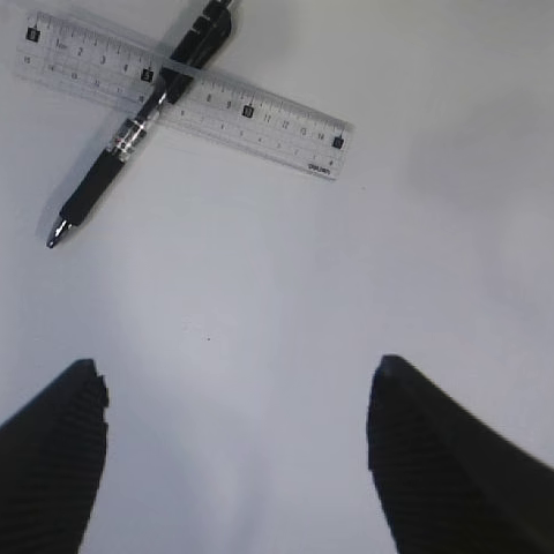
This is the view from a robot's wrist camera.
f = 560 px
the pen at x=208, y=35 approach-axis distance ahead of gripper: 18 cm.
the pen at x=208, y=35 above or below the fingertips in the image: Above.
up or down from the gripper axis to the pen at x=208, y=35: Up.
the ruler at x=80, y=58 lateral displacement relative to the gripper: Left by 6 cm.
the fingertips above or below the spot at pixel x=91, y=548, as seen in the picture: Above.
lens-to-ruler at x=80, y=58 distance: 25 cm.
